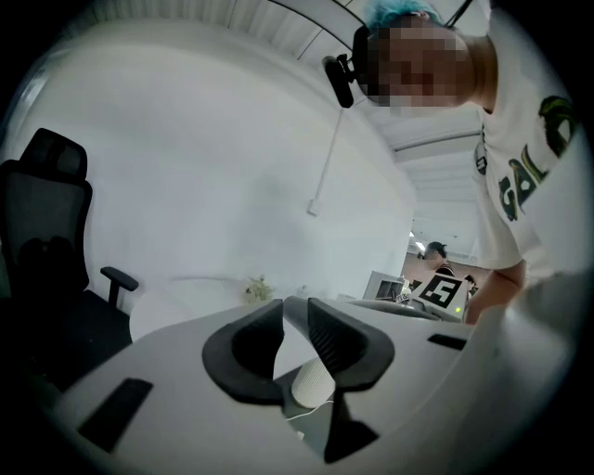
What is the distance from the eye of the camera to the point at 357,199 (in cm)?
108.7

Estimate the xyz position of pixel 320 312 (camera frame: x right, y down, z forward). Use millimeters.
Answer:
(17, 53, 88)

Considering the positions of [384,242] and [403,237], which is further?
[403,237]

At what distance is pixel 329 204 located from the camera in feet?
3.116

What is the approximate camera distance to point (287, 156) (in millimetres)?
767

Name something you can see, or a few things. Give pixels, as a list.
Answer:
- black office chair [47, 269]
- white ribbed cylinder [313, 382]

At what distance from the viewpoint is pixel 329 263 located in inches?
39.76

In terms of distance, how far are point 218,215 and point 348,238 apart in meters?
0.924

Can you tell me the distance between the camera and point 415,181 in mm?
1634

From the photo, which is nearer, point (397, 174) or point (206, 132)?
point (206, 132)

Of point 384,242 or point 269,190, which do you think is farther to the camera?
point 384,242

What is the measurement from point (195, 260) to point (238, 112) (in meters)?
0.830

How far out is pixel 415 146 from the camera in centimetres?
115.2

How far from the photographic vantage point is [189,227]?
0.579m

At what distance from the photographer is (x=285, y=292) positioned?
0.858 metres

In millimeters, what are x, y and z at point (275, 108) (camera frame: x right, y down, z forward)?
(-131, -789, 684)

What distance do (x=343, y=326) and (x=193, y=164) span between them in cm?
81.4

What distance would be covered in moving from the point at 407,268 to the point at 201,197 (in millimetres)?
5682
